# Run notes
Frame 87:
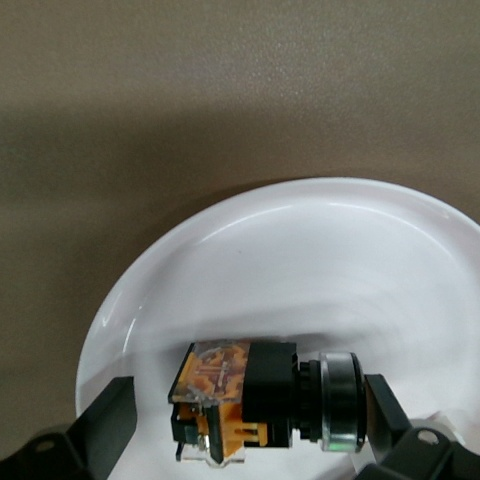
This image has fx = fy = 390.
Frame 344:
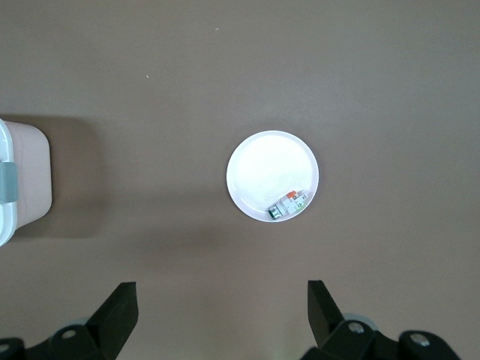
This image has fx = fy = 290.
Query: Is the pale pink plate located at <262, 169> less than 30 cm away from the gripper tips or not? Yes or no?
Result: no
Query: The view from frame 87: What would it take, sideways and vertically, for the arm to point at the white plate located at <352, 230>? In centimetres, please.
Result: Adjust 4.0 cm right and 6.6 cm up.
